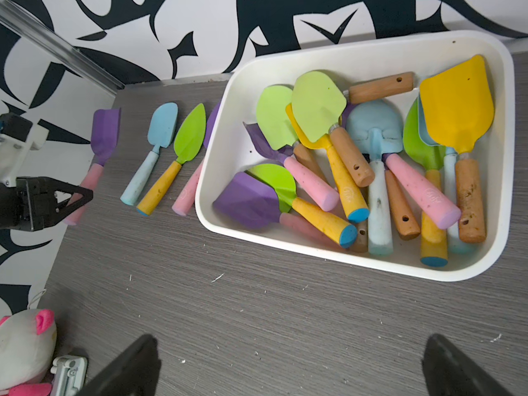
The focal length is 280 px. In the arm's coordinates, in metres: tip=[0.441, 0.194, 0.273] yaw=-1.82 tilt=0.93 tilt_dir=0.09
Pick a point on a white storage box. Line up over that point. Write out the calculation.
White storage box: at (343, 258)
Where the gripper would land: (391, 323)
Error right in the picture ≈ -0.030 m
Error up in the picture ≈ 0.057 m
Picture right, in the arm's axes = (cos(yaw), sin(yaw)) = (cos(-1.82), sin(-1.82)) = (-0.247, -0.969)
Picture up, in the arm's axes = (-sin(yaw), cos(yaw)) = (0.969, -0.247)
Move = error right × picture right + error up × picture up = -0.030 × (-0.247, -0.969) + 0.057 × (0.969, -0.247) = (0.063, 0.015) m
Goal = tip + move = (0.441, 0.194) + (0.063, 0.015) = (0.504, 0.209) m
Length of the move = √(0.063² + 0.015²) = 0.065 m
Lined up before moving (within 0.02 m)? 0.065 ≥ 0.02, so no
